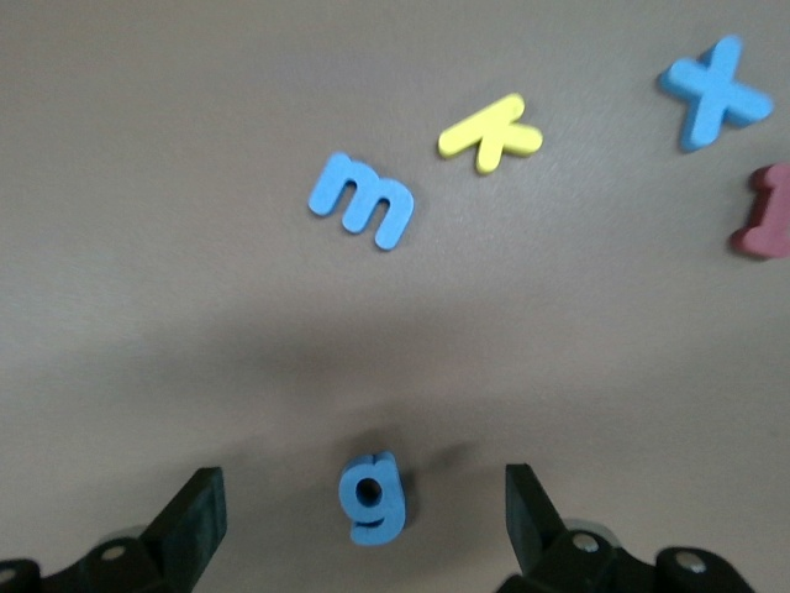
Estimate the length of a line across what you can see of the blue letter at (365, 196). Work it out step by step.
True span ≈ 2.3 cm
Endpoints: (348, 230), (377, 174)
Span in pixels = √((377 − 348)² + (230 − 174)²) = 63 px
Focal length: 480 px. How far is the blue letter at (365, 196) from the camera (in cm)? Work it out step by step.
Distance = focal length × true span ÷ span in pixels = 480 × 2.3 ÷ 63 = 17.5 cm
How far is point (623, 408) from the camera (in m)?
0.184
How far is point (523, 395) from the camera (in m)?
0.185
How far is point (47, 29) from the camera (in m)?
0.181
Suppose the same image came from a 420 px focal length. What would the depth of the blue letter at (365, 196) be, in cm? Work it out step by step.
Distance = focal length × true span ÷ span in pixels = 420 × 2.3 ÷ 63 = 15.3 cm
